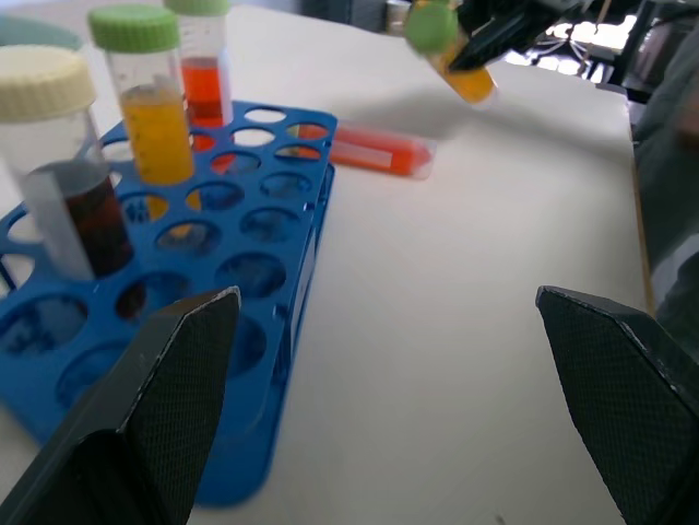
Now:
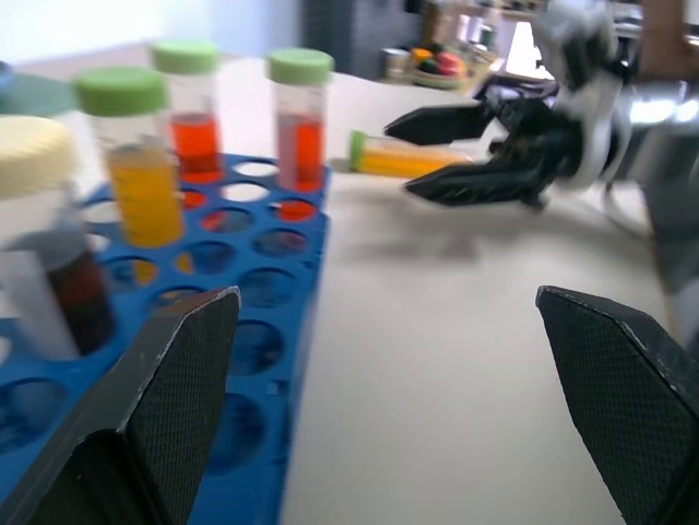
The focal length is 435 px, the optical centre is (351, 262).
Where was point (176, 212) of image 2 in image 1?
[187, 153]
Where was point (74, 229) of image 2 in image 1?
[91, 160]
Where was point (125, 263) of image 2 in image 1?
[139, 197]
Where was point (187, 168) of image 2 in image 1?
[197, 113]
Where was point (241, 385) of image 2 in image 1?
[249, 308]
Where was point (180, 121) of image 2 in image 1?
[190, 66]
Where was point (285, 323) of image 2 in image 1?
[288, 257]
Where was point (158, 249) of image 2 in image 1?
[170, 188]
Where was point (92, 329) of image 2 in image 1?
[108, 255]
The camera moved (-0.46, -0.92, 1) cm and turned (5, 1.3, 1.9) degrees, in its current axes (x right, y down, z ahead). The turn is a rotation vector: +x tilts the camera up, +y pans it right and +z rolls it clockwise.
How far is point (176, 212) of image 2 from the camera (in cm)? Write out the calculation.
In image 1: (187, 153)
Lens distortion: small
Corrected for the turn = (187, 153) rotated by (-5, -1.3, -1.9) degrees = (176, 197)
Disparity in y = 197 - 212 = -15 px
Pixels from centre = 197 - 262 = -65 px
Depth = (focal length * move down - pixels from centre * move ahead) / disparity = (435 * (-0.92) - (-65) * 1) / (-15) = (-400.2 - (-65)) / (-15) = -335.2 / (-15) = 22.3 cm
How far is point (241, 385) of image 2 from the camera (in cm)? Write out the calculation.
In image 1: (249, 308)
Lens distortion: small
Corrected for the turn = (249, 308) rotated by (-5, -1.3, -1.9) degrees = (239, 351)
Disparity in y = 351 - 385 = -34 px
Pixels from centre = 351 - 262 = 89 px
Depth = (focal length * move down - pixels from centre * move ahead) / disparity = (435 * (-0.92) - 89 * 1) / (-34) = (-400.2 - 89) / (-34) = -489.2 / (-34) = 14.4 cm
